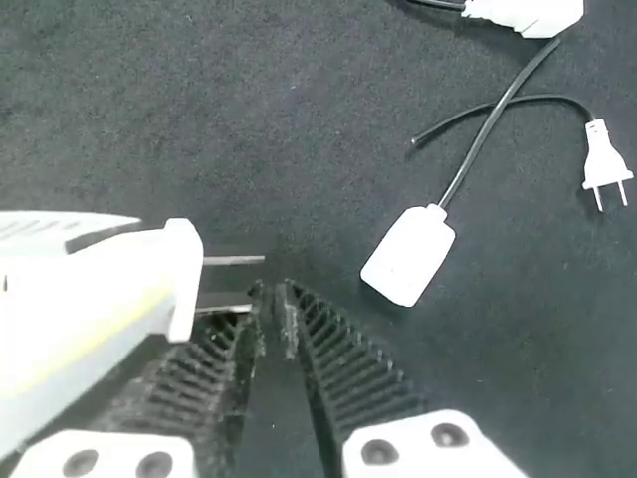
**Question:** Please determine how far apart point (x=456, y=399) and point (x=19, y=244) are.
[A] 24.6 cm
[B] 13.8 cm
**Answer:** A

**Question:** Please determine how far apart point (x=618, y=437) and point (x=248, y=188) are.
[A] 27.7 cm
[B] 13.1 cm
**Answer:** A

**Question:** Please determine how far apart point (x=89, y=283) and point (x=612, y=273) are.
[A] 30.6 cm
[B] 60.1 cm
**Answer:** A

**Question:** Which object has the greater depth, point (x=612, y=273) or point (x=89, y=283)?
[A] point (x=89, y=283)
[B] point (x=612, y=273)
**Answer:** B

**Question:** Of point (x=116, y=413) and point (x=618, y=437), which has the smaller depth?
[A] point (x=618, y=437)
[B] point (x=116, y=413)
**Answer:** B

